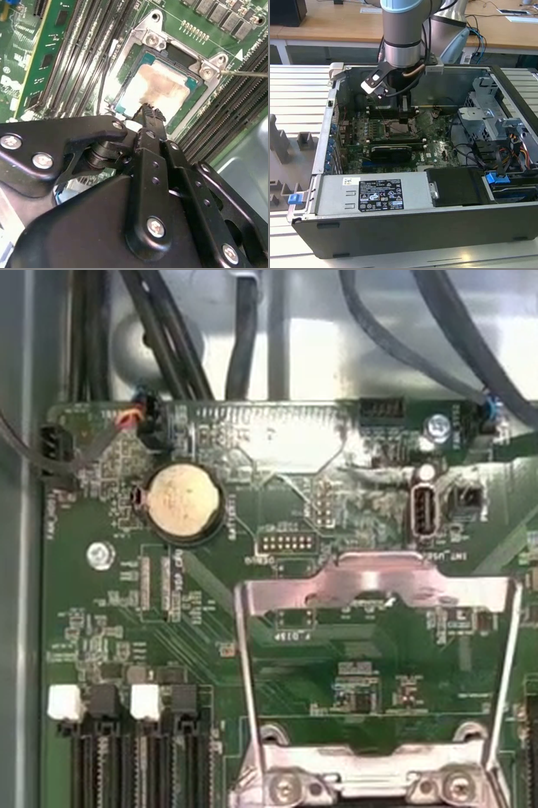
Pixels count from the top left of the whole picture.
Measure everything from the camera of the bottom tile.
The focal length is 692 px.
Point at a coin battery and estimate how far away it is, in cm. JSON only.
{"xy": [179, 503], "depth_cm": 18.6}
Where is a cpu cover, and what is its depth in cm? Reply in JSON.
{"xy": [378, 577], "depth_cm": 14.4}
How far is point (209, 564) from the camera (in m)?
0.192
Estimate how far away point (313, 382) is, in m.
0.210
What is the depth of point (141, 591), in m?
0.191
